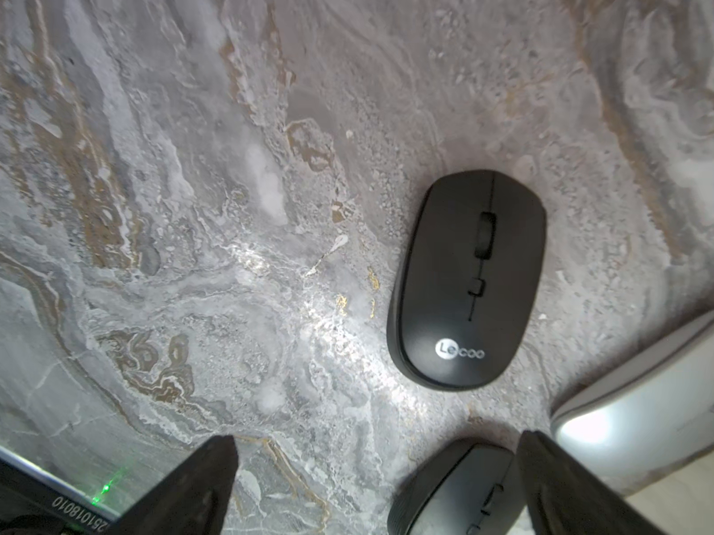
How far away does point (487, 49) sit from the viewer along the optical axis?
0.113 meters

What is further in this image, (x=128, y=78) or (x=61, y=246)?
(x=61, y=246)

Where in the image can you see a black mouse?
(456, 491)

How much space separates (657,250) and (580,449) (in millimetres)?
105

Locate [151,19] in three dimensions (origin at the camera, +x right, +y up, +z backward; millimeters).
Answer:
(-77, 88, -120)

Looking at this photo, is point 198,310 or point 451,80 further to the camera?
point 198,310

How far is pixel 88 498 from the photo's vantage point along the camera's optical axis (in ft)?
0.694

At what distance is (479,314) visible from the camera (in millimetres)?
119

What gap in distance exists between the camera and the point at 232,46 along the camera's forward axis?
121 millimetres

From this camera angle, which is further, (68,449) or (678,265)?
(68,449)

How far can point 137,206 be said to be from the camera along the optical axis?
14.4cm

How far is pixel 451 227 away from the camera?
11.5cm

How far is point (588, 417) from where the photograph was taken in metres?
0.144

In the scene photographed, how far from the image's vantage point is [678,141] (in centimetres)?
11.7

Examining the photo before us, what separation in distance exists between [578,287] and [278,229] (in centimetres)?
14.7

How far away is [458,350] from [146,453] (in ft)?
0.668

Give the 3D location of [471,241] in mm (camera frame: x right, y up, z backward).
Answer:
(45, 9, -116)

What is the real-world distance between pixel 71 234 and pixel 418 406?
193 millimetres
